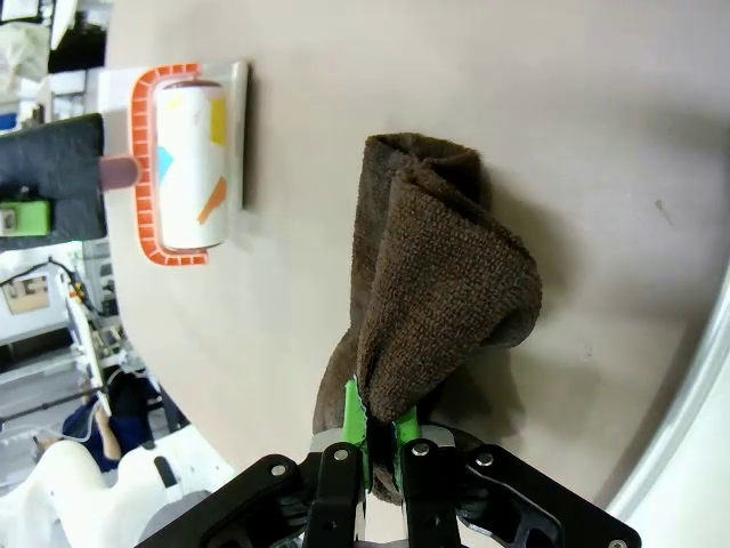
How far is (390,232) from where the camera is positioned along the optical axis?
12.2 cm

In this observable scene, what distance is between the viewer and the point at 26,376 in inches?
145.09

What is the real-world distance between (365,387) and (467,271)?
46mm

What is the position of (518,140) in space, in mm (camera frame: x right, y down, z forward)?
(60, -55, 150)

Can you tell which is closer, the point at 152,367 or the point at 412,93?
the point at 412,93

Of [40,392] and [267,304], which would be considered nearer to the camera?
[267,304]

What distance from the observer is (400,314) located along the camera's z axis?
11.9cm

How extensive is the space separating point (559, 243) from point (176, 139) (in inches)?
8.59

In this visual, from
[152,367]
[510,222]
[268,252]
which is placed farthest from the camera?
[152,367]

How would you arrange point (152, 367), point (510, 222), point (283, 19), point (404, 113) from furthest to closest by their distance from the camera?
point (152, 367) > point (283, 19) > point (404, 113) > point (510, 222)

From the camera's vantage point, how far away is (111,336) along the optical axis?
1.868 metres

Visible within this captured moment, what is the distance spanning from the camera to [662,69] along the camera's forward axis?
0.103 metres

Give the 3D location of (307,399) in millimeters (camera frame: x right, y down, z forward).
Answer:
(-42, 85, 295)

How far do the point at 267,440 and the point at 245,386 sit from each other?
0.054 m

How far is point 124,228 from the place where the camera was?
552 mm

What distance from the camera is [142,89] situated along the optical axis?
218 mm

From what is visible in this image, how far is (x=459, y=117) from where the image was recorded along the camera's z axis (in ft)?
0.540

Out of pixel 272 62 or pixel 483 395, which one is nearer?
pixel 483 395

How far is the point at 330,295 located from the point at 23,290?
2910mm

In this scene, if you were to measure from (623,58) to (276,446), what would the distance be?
14.70 inches

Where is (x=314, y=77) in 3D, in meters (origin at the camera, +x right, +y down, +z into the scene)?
(-0.029, -0.117, 0.217)

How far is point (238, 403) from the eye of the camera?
15.16 inches

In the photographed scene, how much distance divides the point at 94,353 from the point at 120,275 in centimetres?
155.9
